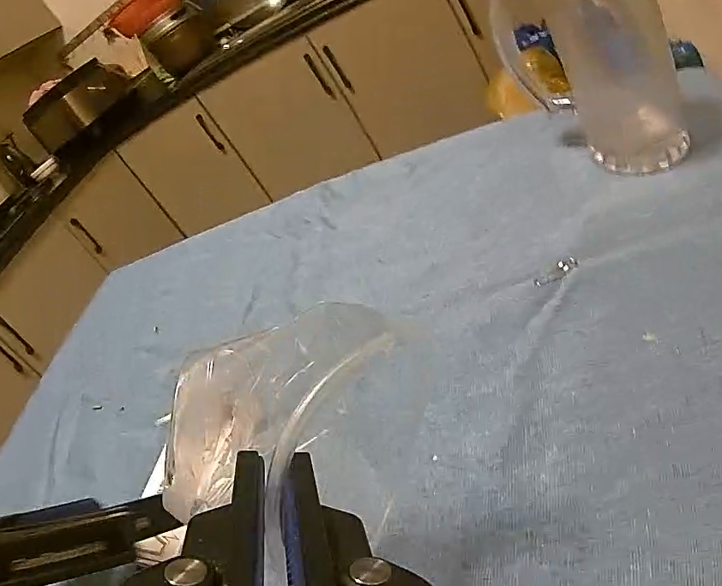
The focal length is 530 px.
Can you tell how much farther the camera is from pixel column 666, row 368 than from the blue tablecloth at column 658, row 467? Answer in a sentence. The gap is 2.9 cm.
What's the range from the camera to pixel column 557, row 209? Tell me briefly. Looks like 31.9 cm.
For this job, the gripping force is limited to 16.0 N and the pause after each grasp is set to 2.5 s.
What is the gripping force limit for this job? The gripping force limit is 16.0 N.
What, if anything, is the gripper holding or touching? A clear, transparent plastic item
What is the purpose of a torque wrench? A torque wrench is used to tighten a fastener to a specified torque.
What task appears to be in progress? Picking up or moving an item on a table
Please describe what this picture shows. A black gripper holds a clear plastic item over a table covered with a blue cloth, with a transparent pitcher on the table and kitchen cabinets in the background.
